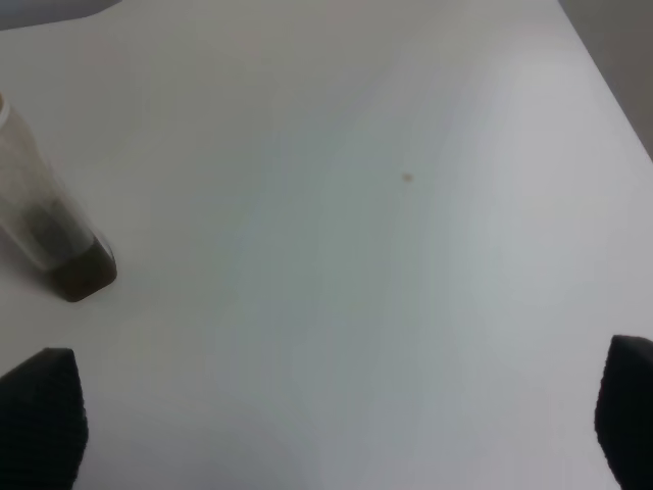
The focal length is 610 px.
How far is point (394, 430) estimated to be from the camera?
0.343 metres

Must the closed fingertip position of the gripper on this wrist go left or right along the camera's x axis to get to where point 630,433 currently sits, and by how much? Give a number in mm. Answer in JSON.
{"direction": "right", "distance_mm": 50}

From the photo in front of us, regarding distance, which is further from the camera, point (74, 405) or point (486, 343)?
point (486, 343)

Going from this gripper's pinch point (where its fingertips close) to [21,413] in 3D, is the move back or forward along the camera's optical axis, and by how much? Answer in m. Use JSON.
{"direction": "back", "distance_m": 0.023}

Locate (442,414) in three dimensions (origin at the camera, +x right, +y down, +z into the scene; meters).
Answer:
(0.066, 0.093, 0.346)

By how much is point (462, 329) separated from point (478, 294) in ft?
0.092

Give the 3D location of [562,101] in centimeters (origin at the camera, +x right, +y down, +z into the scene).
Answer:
(19.2, -11.9, 49.9)

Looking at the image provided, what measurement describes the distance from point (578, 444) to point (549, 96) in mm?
291

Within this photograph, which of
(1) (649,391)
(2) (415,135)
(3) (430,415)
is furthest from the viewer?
(2) (415,135)

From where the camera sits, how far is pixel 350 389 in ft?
1.183

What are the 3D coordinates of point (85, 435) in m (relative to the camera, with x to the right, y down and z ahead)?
(-0.046, 0.036, 0.120)

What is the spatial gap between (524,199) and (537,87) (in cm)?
12.8

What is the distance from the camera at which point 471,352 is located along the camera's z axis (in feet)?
1.208

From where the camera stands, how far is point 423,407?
35.0 cm

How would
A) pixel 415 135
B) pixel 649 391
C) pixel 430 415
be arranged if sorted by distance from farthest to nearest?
pixel 415 135 > pixel 430 415 > pixel 649 391

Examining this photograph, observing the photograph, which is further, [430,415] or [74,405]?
[430,415]

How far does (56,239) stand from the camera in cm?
34.1

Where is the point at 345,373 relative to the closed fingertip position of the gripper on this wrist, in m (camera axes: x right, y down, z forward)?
(0.008, 0.043, 0.248)

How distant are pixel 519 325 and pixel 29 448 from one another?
324 millimetres

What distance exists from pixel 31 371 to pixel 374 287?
0.310 meters

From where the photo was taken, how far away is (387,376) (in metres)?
0.364

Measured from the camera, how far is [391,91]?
1.721 ft

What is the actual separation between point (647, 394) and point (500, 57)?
48.5 cm

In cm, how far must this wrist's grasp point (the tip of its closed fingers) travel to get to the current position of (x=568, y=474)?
25.0

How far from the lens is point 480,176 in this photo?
45.6 centimetres

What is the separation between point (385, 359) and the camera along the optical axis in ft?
1.215

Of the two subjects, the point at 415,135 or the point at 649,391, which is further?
the point at 415,135
